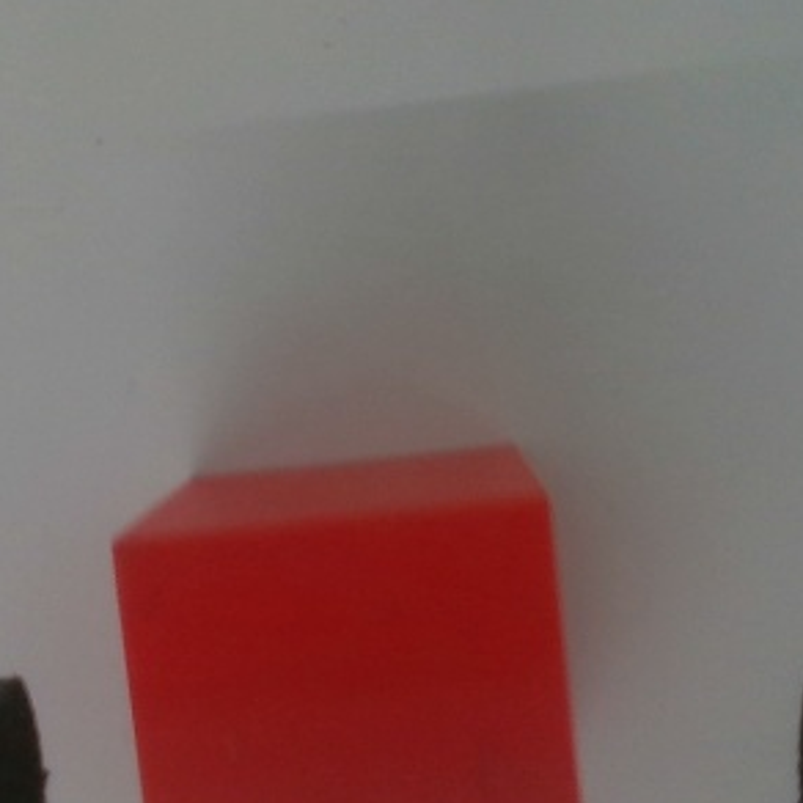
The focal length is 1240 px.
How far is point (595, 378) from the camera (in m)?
0.19
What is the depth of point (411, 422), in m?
0.19
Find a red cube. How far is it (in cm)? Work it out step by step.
Location: (339, 587)
Endpoints: (135, 727), (564, 681)
Apparent size = sqrt((564 - 135)^2 + (727 - 681)^2) = 431 px
True size: about 5.1 cm
Depth = focal length * true size / apparent size = 1240 * 5.1 / 431 = 14.7 cm
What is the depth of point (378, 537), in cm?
14.3
